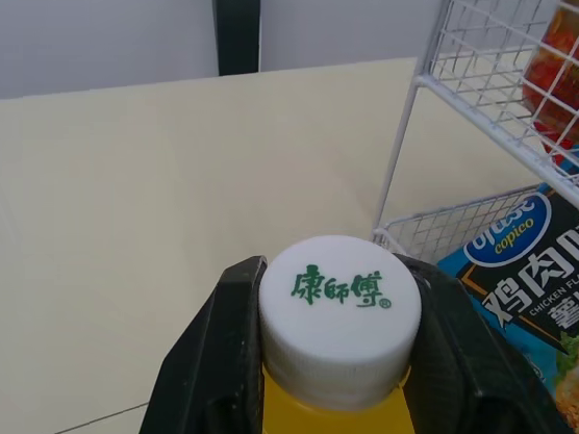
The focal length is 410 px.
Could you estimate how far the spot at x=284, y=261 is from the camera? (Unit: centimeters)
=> 8.3 centimeters
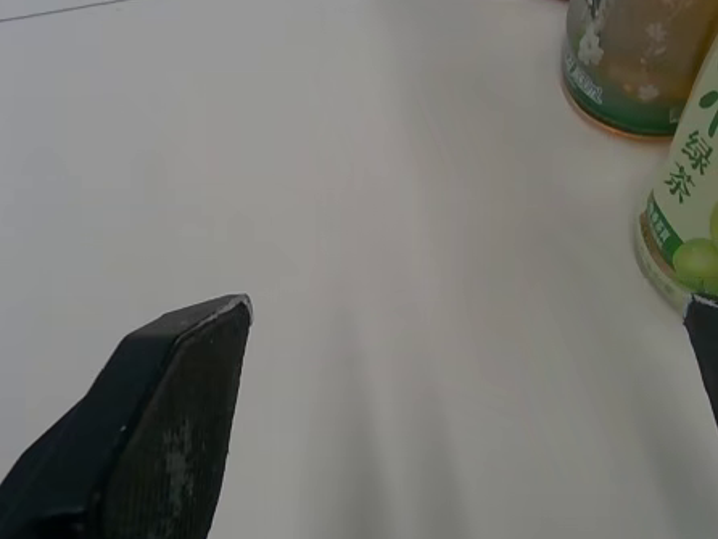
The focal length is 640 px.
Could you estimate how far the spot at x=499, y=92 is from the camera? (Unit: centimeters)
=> 23.9 centimeters
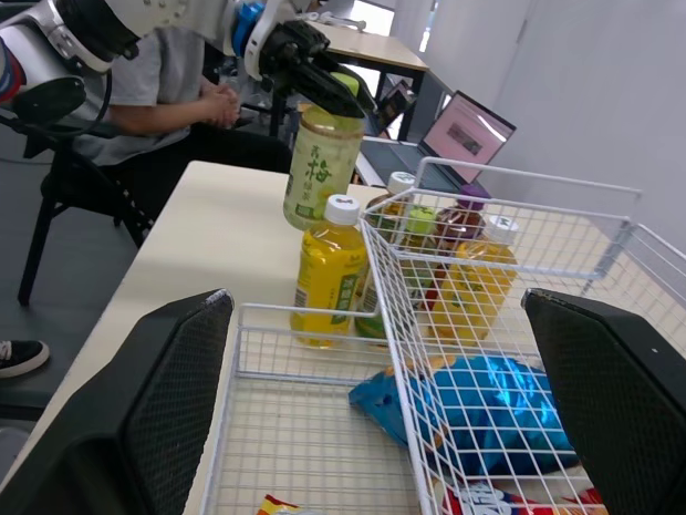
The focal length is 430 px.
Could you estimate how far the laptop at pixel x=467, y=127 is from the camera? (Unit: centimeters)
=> 125.0 centimeters
